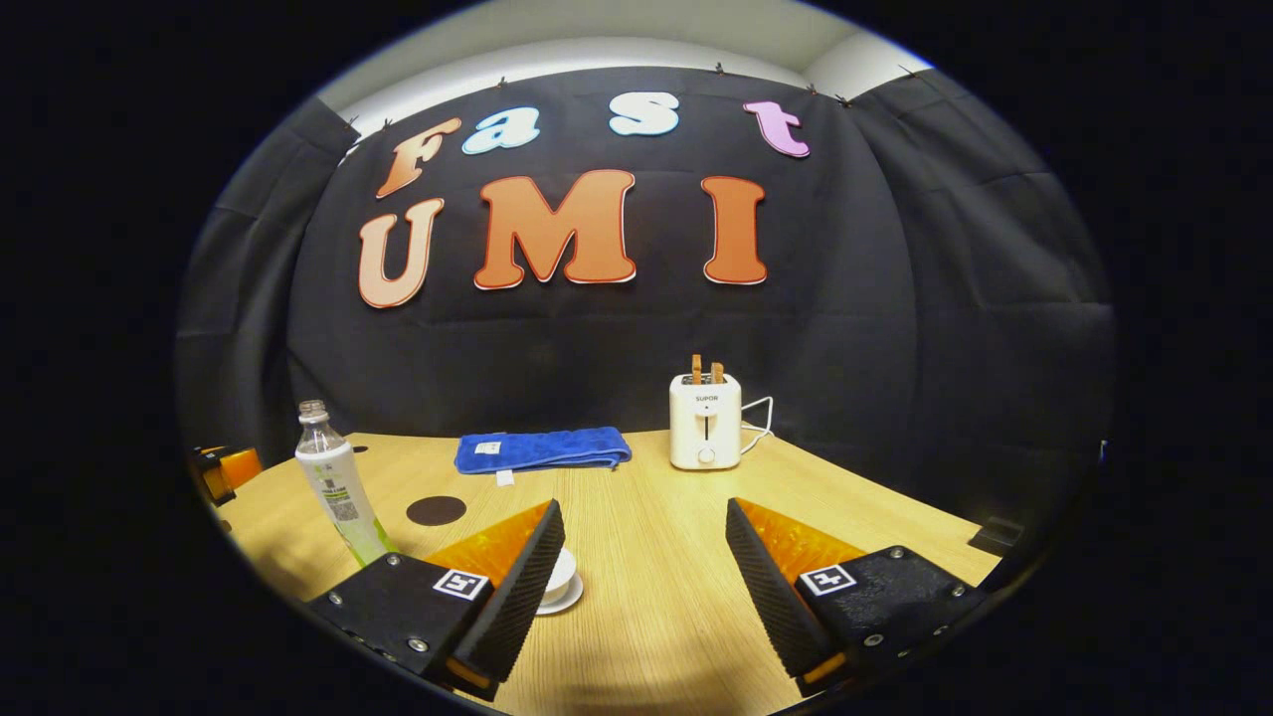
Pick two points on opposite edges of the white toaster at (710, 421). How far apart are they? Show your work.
Real size ~ 11.7 cm
Opposite edges: (671, 422), (740, 421)
Size in pixels = sqrt((740 - 671)**2 + (422 - 421)**2) = 69 px
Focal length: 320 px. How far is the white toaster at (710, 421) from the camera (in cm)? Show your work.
Distance from the camera = focal length * real size / size in pixels = 320 * 11.7 / 69 = 54.3 cm
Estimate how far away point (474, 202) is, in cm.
57.8
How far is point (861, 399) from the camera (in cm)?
68.0
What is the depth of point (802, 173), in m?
0.697
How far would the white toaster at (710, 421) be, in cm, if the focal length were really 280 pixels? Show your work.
Distance from the camera = focal length * real size / size in pixels = 280 * 11.7 / 69 = 47.5 cm
